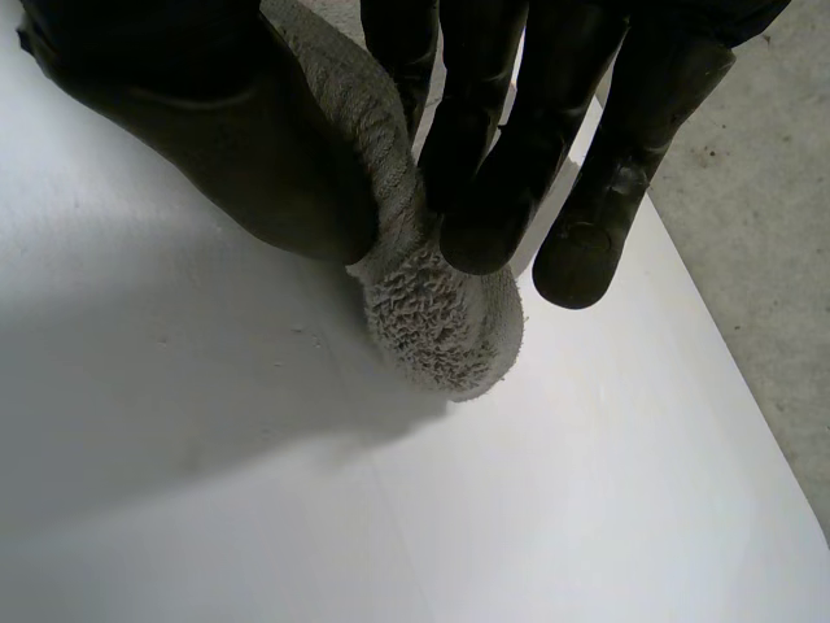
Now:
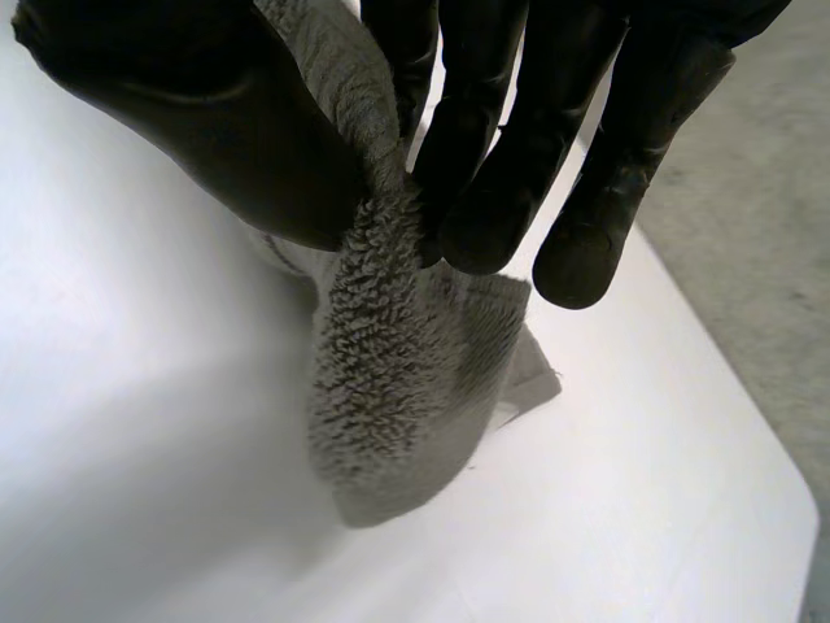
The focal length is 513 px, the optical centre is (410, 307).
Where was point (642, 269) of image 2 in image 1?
[659, 263]
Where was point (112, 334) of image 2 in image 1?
out of view
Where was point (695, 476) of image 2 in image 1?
[726, 503]
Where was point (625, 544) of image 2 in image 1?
[662, 586]
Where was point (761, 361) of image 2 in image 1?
[783, 379]
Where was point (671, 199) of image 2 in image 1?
[700, 183]
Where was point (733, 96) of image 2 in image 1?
[791, 67]
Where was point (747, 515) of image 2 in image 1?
[775, 558]
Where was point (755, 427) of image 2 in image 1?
[771, 454]
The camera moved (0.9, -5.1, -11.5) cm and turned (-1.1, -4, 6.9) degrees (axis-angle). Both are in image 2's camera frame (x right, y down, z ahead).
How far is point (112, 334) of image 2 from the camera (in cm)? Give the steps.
Same point in image 1: out of view, so can't triangulate
Estimated depth ≈ 22.7 cm
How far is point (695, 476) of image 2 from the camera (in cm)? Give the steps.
Same point in image 1: (726, 503)
Lens distortion: small
With the camera's turn undone = (726, 503) rotated by (1.1, 4, -6.9) degrees = (797, 458)
Shift in x = 797 - 695 = 102 px
Pixels from centre = 797 - 410 = 387 px
Depth = (focal length × move right - pixels from centre × move ahead) / shift = (513 × 0.9 - 387 × (-11.5)) / 102 = (461.7 - (-4450.5)) / 102 = 4912.2 / 102 = 48.2 cm
